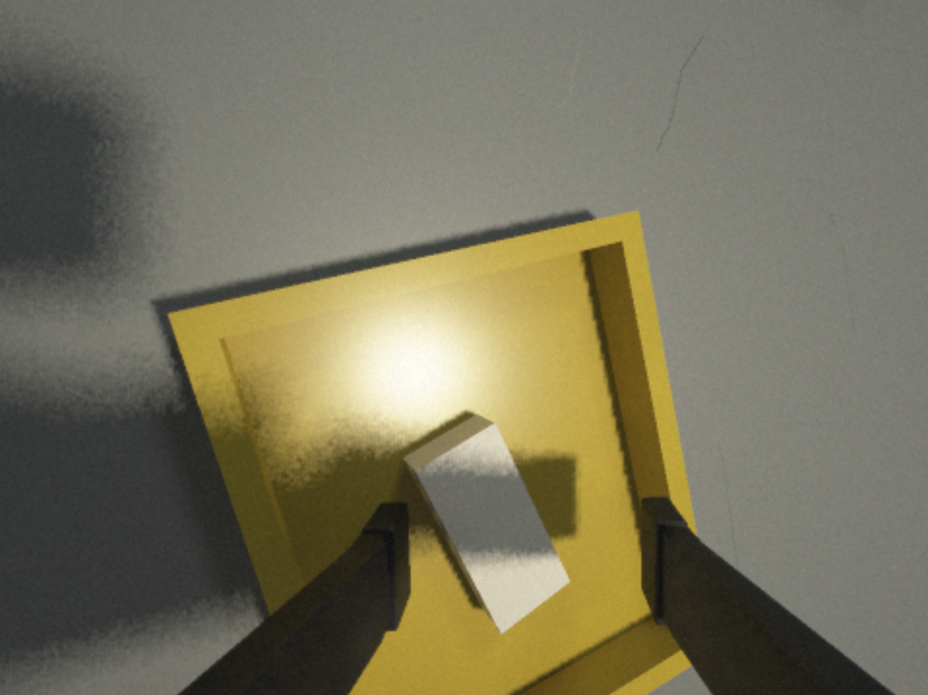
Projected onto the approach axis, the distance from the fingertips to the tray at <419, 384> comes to 0.8 centimeters.
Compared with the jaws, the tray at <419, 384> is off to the left.
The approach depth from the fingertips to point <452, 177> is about 1.6 centimeters.
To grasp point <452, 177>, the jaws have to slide left.
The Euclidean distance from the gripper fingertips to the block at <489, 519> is 1.2 centimeters.
